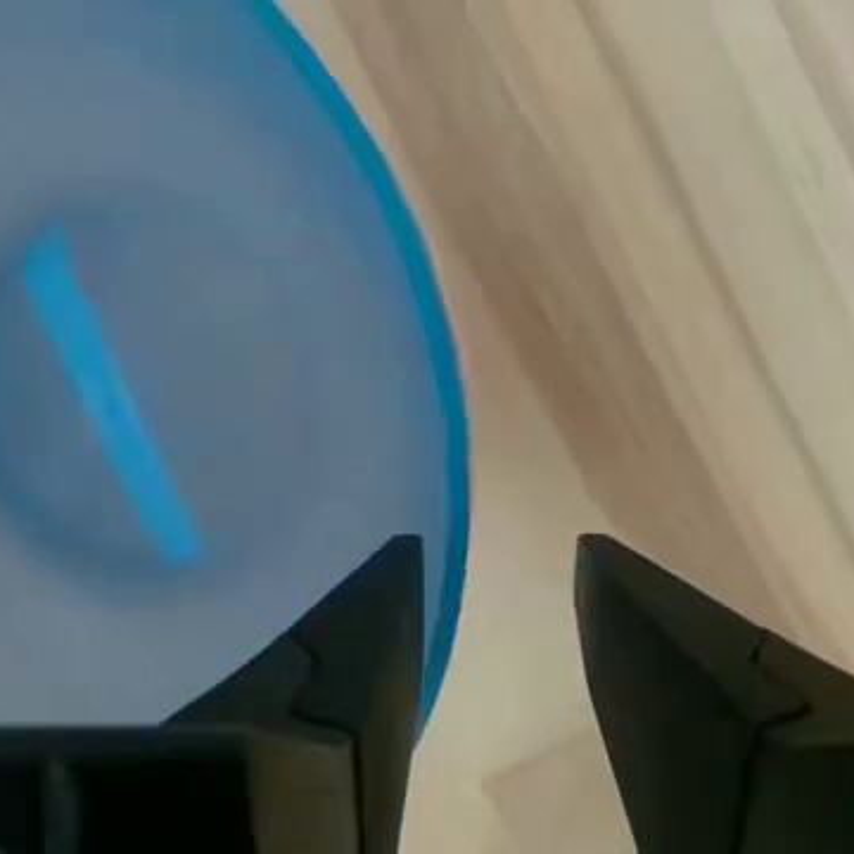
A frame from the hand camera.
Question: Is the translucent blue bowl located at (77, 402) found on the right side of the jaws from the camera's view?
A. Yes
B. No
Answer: B

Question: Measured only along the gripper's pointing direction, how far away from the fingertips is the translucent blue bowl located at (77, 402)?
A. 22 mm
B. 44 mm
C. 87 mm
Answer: C

